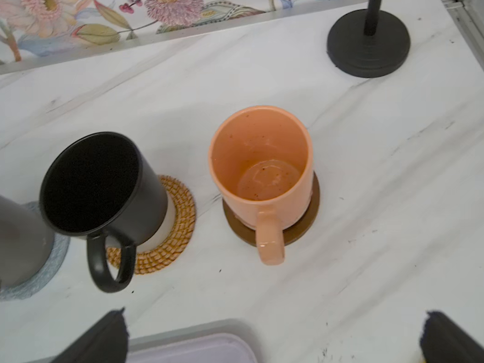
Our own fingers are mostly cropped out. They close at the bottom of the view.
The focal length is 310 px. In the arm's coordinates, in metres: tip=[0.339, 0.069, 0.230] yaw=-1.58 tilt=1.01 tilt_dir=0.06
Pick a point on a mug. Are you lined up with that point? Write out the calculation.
Mug: at (261, 145)
Spot straight below the gripper: (302, 352)
Error right in the image ~ -0.033 m
Error up in the image ~ 0.172 m
Image right, in the arm's axes = (cos(yaw), sin(yaw)) = (cos(-1.58), sin(-1.58)) = (-0.009, -1.000)
Image up, in the arm's axes = (-sin(yaw), cos(yaw)) = (1.000, -0.009)
Move = error right * image right + error up * image up = -0.033 * (-0.009, -1.000) + 0.172 * (1.000, -0.009) = (0.172, 0.031) m
Goal = tip + move = (0.339, 0.069) + (0.172, 0.031) = (0.511, 0.100) m
Distance to move = sqrt(0.172**2 + 0.031**2) = 0.175 m
Lined up (within 0.02 m)? 0.175 >= 0.02, so no
